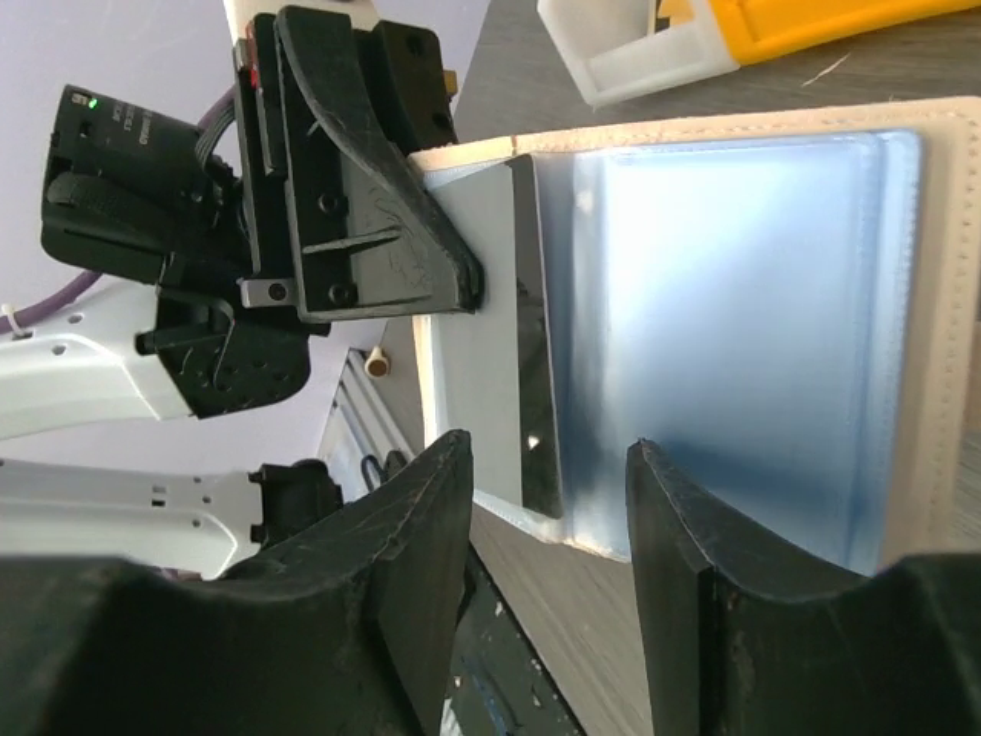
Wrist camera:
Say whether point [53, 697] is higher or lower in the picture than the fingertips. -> lower
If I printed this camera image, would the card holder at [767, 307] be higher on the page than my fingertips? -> yes
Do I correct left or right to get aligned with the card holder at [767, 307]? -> right
